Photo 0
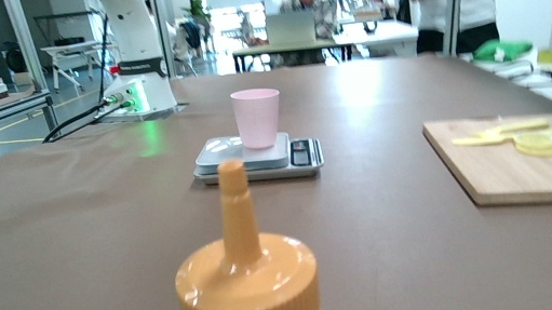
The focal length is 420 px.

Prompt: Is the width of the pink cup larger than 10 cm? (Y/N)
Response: N.

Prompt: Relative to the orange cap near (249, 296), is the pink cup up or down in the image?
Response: up

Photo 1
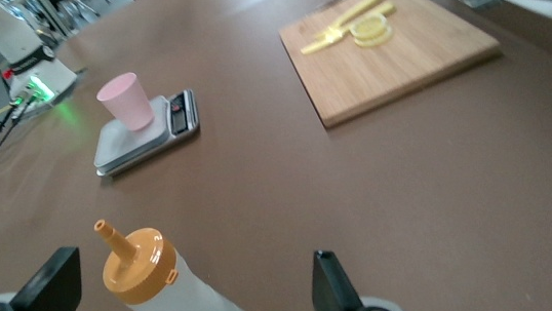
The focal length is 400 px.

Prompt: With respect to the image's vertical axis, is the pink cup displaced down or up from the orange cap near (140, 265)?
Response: up

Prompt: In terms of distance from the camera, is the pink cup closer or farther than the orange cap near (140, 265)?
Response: farther

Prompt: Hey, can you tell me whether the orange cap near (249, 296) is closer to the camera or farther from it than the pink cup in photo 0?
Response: closer

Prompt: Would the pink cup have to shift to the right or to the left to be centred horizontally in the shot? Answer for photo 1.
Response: right

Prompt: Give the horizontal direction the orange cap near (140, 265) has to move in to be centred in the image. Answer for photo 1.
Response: right

